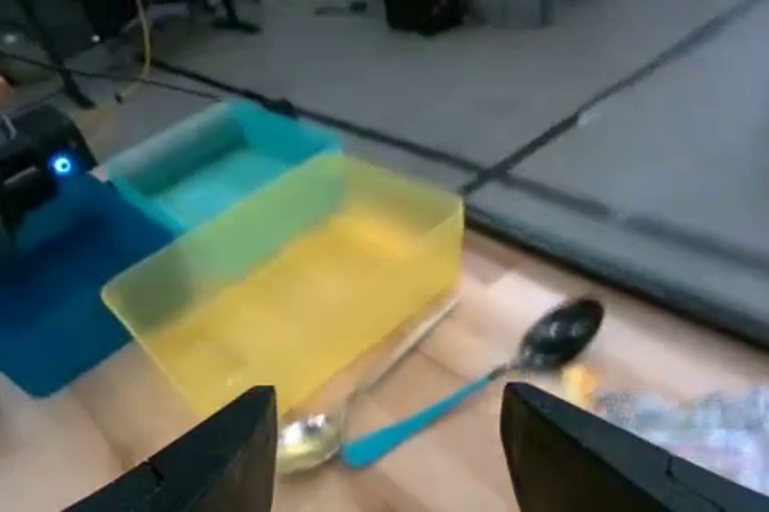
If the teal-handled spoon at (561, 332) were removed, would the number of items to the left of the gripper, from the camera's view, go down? no
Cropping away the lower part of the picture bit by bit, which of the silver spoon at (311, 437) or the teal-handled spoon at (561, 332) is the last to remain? the teal-handled spoon
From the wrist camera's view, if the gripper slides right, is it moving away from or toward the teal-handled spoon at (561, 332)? toward
